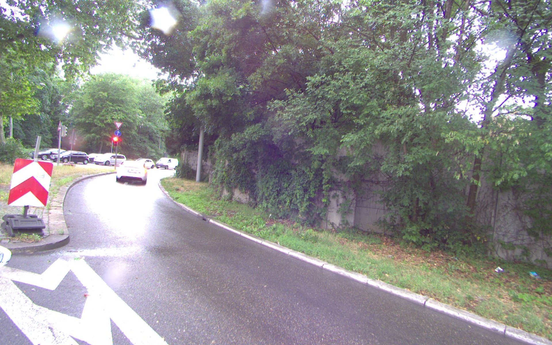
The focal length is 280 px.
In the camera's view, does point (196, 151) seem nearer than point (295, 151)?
No

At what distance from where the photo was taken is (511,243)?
727 cm

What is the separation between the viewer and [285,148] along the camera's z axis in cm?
857

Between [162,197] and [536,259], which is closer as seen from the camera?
[536,259]

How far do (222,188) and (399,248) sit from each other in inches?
368

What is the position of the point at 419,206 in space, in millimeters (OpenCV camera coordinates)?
(4128, 744, 8230)

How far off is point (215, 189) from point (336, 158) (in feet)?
27.4

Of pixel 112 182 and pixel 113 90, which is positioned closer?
pixel 112 182

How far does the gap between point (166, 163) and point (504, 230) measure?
48.8m

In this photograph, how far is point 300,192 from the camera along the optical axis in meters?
9.00

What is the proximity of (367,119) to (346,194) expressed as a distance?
3999mm

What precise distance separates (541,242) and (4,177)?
58.4 ft

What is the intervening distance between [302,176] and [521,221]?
586cm

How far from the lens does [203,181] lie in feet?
79.8

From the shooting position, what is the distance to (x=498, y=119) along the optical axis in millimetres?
4274

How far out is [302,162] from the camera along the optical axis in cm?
953

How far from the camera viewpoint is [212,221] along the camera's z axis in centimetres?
959

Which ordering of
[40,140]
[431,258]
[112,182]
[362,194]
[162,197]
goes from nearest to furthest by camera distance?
[431,258] → [362,194] → [162,197] → [112,182] → [40,140]

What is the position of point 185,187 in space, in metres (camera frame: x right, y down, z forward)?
(-5.94, 0.47, 18.24)

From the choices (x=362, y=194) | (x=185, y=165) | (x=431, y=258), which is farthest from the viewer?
(x=185, y=165)

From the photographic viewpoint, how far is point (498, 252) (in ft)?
24.1

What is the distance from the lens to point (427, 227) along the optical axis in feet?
24.5

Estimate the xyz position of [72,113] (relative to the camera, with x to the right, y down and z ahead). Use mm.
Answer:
(-40600, -12674, 56310)
